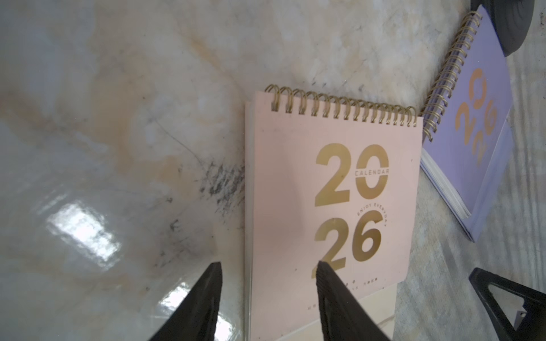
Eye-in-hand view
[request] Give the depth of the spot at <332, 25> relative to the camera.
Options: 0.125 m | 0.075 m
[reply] 0.125 m
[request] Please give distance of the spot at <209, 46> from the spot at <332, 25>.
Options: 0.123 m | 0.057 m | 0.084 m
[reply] 0.084 m
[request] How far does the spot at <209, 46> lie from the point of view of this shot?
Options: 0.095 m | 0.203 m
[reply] 0.095 m
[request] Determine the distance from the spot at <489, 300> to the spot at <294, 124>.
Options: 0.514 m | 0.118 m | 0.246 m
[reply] 0.246 m
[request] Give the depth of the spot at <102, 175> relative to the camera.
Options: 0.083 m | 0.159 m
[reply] 0.083 m
